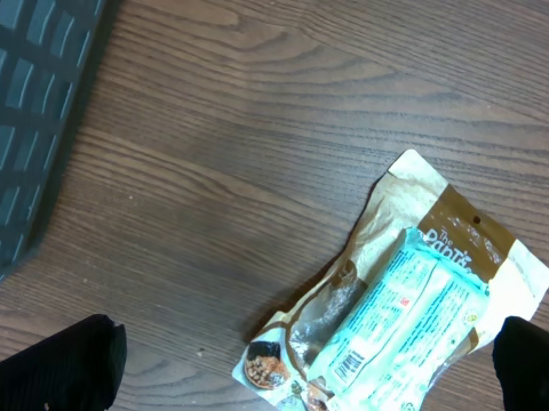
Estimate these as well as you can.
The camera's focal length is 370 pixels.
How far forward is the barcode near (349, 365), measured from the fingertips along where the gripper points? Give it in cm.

11.0 cm in the pointing direction.

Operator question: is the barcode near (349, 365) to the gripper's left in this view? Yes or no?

No

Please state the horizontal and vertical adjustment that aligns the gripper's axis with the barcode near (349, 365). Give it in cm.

It's 3.7 cm right and 13.9 cm down.

